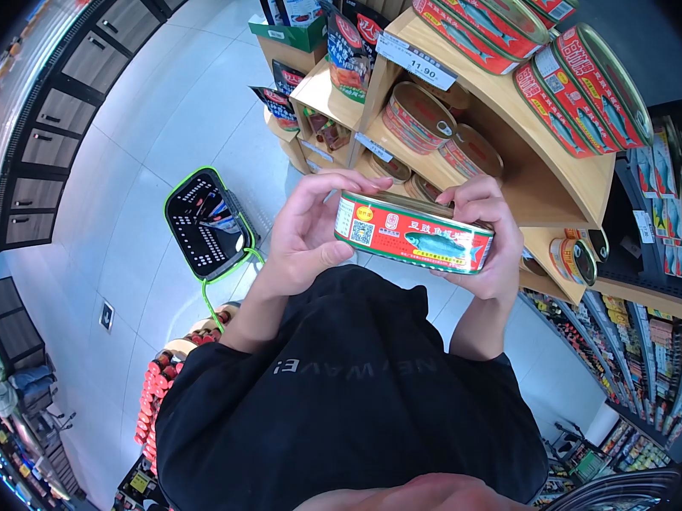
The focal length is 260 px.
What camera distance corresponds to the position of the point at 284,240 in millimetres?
227

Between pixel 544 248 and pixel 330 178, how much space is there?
1.894 feet

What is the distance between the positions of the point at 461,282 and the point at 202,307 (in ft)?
5.88

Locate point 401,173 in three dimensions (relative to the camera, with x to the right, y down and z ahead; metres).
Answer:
(0.198, -0.271, 0.819)

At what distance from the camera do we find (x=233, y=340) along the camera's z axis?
35.0 centimetres

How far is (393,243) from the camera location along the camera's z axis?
0.658ft

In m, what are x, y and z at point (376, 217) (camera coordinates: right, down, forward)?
(0.027, -0.029, 0.197)

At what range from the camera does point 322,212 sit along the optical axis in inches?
9.88

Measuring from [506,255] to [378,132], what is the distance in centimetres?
44.1

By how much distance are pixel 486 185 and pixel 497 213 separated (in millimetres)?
32

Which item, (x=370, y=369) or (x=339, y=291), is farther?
(x=339, y=291)

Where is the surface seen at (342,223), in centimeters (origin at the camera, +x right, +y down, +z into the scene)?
(0.2, -2.6, 21.3)

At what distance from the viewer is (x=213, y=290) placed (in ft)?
5.50

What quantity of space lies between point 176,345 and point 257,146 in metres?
1.21

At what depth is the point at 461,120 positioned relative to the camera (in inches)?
19.09

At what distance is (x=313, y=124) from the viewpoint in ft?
2.46

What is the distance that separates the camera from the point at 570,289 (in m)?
0.49

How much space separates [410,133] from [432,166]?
0.379ft

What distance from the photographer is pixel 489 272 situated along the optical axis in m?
0.21
